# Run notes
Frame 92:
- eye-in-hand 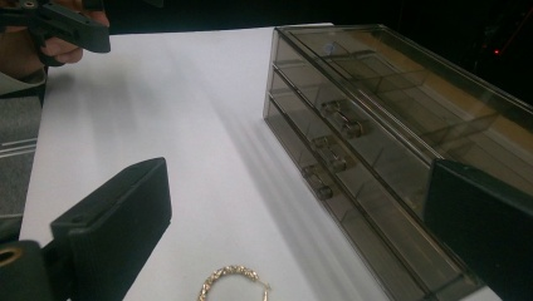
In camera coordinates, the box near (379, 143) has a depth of 168 millimetres.
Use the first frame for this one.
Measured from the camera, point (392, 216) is 172 millimetres away.
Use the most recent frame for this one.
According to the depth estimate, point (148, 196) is 75 millimetres from the camera.
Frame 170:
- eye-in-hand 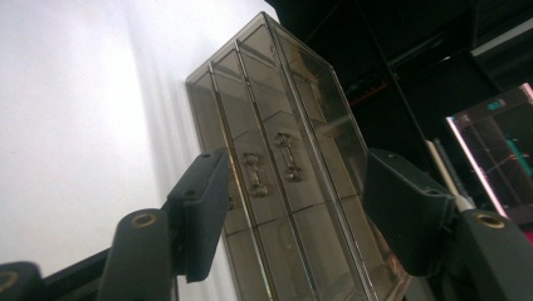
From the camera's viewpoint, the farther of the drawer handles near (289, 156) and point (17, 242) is the drawer handles near (289, 156).
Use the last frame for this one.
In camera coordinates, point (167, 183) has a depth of 208 millimetres.
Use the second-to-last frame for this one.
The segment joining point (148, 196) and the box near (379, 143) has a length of 139 millimetres.
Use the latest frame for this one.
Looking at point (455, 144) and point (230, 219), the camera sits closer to point (230, 219).
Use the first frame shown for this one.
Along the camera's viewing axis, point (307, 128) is 240 millimetres out.
